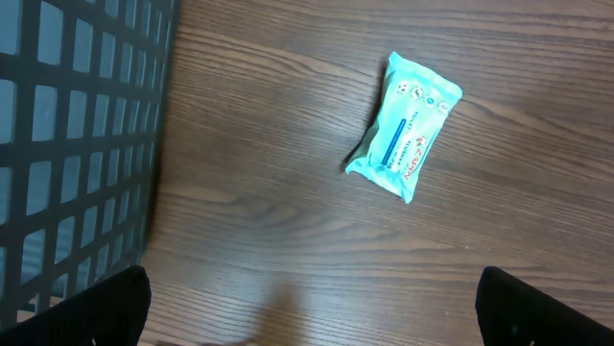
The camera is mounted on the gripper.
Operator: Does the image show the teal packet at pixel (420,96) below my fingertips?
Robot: no
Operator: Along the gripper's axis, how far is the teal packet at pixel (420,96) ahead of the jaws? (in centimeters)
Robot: 23.4 centimetres
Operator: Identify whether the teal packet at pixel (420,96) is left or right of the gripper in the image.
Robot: right
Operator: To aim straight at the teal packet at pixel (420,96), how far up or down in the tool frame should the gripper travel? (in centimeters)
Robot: 0.7 centimetres up
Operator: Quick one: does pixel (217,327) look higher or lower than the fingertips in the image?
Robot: lower
